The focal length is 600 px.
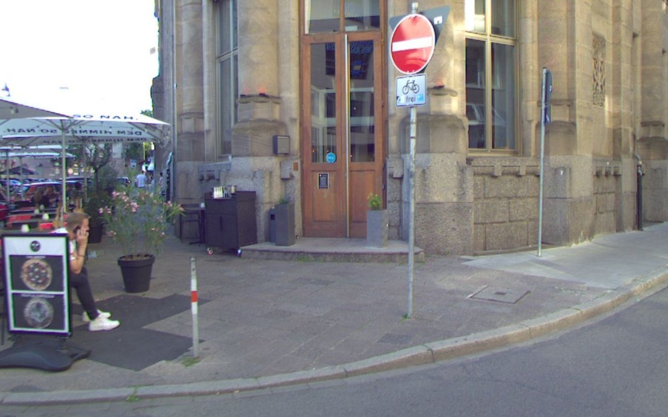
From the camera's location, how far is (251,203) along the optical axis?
10780mm

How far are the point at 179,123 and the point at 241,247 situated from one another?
16.5 feet

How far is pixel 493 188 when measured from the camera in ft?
37.3

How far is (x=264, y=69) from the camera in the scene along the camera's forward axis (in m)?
11.2

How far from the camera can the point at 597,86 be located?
13.2 m

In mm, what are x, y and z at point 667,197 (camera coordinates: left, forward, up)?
(-9656, 17643, 331)

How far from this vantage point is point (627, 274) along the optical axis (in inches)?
347

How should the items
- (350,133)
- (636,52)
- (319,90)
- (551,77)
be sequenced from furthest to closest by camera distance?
(636,52), (319,90), (551,77), (350,133)

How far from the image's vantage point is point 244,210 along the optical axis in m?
10.6

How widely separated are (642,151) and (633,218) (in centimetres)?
395

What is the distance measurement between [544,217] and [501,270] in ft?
7.02

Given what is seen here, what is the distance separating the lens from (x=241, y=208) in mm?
10548

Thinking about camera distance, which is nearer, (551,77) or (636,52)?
(551,77)

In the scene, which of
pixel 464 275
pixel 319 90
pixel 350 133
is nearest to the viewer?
pixel 464 275

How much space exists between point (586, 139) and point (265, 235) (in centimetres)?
704

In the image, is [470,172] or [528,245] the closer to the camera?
[470,172]

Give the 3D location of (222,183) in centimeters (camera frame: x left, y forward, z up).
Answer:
(215, 1149, 46)

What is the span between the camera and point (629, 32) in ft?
48.2

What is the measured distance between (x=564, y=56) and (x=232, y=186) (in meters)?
7.20

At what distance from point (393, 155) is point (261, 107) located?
2622 millimetres

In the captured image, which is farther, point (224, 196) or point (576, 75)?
point (576, 75)

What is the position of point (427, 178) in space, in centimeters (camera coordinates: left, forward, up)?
(-161, 1034, 50)

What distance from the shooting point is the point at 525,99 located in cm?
1224
